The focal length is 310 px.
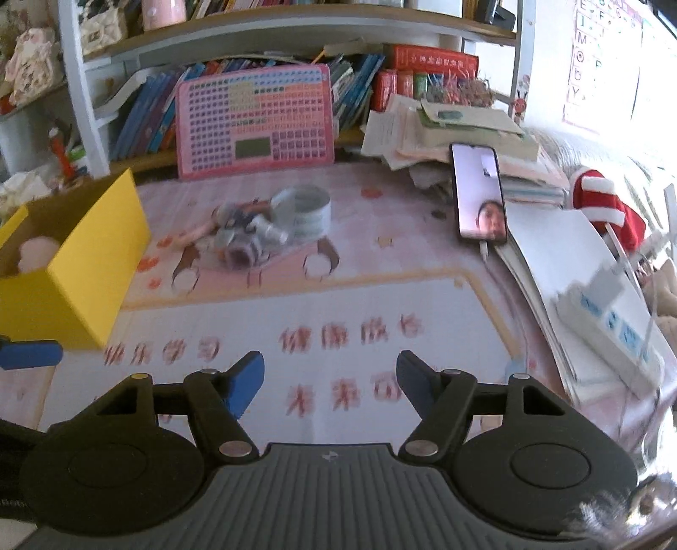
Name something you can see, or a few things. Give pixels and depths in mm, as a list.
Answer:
- yellow box [81,271]: 247 mm

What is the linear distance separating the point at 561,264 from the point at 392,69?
53.6 centimetres

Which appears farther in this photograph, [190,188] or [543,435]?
[190,188]

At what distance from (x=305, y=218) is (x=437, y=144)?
246 millimetres

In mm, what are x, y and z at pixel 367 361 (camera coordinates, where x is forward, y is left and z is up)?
(275, -35, -70)

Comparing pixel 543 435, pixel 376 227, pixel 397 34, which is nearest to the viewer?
pixel 543 435

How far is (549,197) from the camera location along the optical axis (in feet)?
1.477

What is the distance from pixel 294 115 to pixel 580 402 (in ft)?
2.078

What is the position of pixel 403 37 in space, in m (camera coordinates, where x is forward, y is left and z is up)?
(0.621, -0.195, 0.634)

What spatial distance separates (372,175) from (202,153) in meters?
0.335

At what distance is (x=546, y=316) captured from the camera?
0.287 metres

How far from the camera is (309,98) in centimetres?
54.1

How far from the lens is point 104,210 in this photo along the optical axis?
0.293 meters

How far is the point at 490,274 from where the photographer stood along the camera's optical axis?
357 millimetres

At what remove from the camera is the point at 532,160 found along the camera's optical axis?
0.413 metres

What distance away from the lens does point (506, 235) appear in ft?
1.222

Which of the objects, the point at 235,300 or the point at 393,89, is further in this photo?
the point at 393,89

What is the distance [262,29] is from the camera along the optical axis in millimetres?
583
